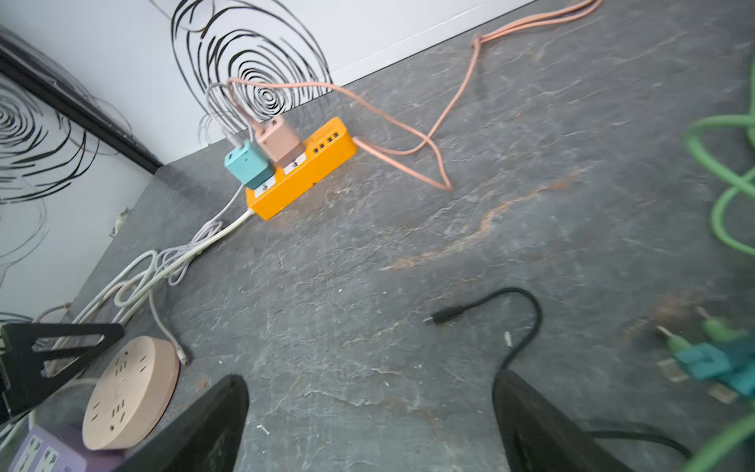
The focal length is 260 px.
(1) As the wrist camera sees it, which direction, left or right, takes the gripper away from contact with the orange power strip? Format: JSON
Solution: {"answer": "right"}
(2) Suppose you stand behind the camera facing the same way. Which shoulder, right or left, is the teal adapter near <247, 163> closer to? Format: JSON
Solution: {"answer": "left"}
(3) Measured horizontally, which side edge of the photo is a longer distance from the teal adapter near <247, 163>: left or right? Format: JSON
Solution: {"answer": "right"}
